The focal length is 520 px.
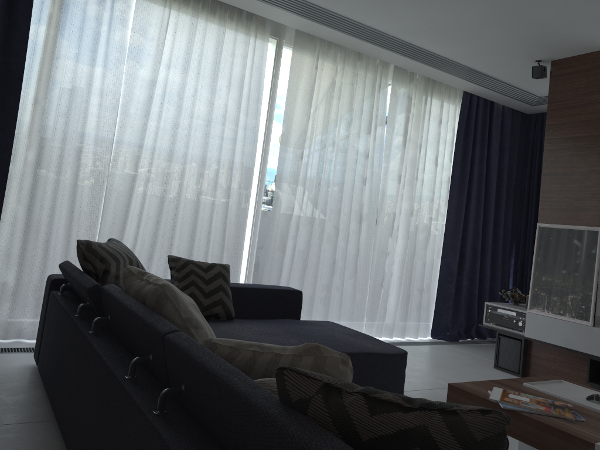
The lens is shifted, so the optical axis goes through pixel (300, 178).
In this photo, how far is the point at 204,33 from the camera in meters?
3.95

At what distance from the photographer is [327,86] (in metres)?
4.51

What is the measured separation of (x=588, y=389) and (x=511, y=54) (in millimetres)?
2729

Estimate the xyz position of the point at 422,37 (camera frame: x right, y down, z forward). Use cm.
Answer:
(98, -113, 413)

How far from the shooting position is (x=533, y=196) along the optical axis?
5769 mm

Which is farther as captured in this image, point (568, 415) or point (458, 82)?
point (458, 82)

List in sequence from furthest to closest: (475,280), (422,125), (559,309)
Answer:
1. (475,280)
2. (422,125)
3. (559,309)

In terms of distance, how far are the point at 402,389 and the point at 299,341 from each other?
0.73 m

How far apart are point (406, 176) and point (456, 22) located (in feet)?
5.59

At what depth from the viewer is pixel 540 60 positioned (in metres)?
4.29

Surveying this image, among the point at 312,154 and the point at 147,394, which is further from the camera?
the point at 312,154

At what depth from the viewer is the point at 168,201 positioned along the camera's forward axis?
3.81 meters

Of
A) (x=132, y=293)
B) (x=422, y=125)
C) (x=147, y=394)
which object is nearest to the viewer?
(x=147, y=394)

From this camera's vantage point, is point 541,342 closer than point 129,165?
No

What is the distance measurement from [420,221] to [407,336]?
112 cm

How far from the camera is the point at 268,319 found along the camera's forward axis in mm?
3454

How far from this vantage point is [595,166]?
3.83m

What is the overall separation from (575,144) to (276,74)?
7.99 ft

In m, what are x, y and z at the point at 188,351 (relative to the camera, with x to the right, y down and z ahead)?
(-0.27, 0.42, 1.27)

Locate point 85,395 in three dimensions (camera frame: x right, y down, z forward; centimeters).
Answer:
(-73, 74, 176)

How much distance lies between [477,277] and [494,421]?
195 inches

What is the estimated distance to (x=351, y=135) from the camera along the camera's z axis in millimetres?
4694

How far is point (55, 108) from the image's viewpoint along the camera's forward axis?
3.42 metres
